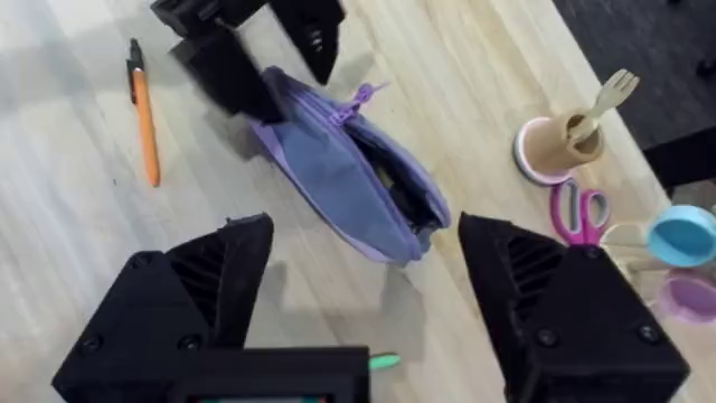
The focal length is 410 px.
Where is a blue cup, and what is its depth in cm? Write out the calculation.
Pixel: (677, 234)
Opposite edges: (680, 205), (680, 266)
Apparent span = 266 - 205 = 61 px
Real span ~ 6.1 cm
Distance = focal length * real span / apparent span = 410 * 6.1 / 61 = 41.0 cm
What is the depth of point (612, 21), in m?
1.677
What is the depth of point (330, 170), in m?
0.348
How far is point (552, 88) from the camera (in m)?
0.510
